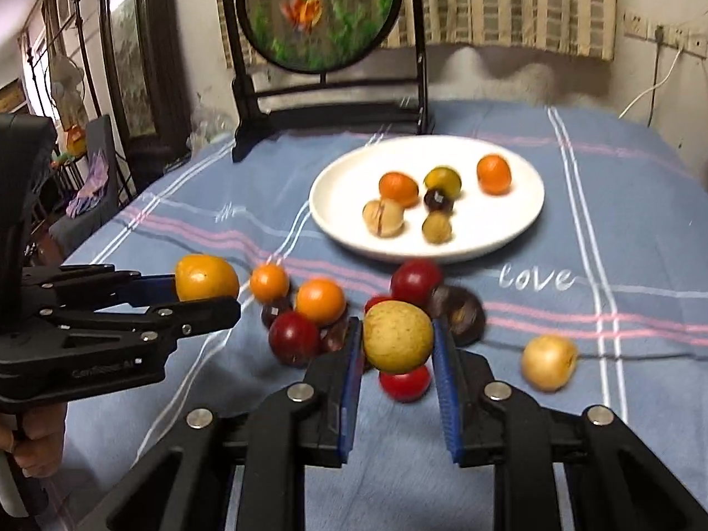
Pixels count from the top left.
How wide is the small yellow-brown fruit seen at column 383, row 215 from the gripper's point of view? 39mm wide.
depth of the glossy white ceramic-looking plate That's 347mm.
How far is the small yellow-brown fruit seen at column 383, row 215 away from the pale yellow round fruit seen at column 550, row 358? Around 199mm.
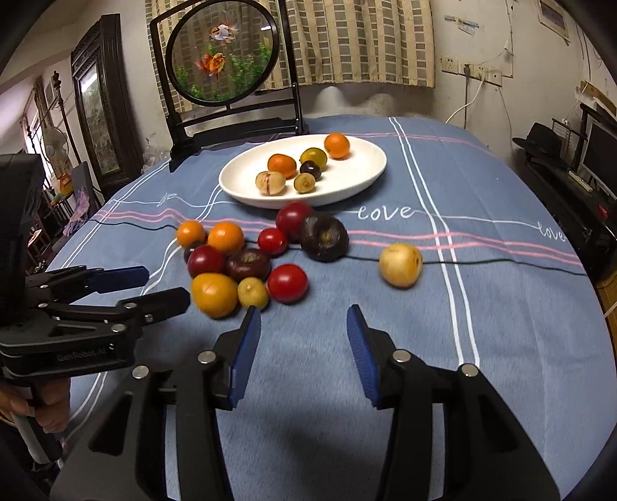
How wide is the red tomato seen at column 288, row 280 from the gripper's point of view? 33mm wide.
depth of the pale yellow round fruit seen at column 401, row 261 That's 175mm.
How far is the red tomato seen at column 288, row 280 away from the pale yellow round fruit seen at column 401, row 261? Around 91mm.
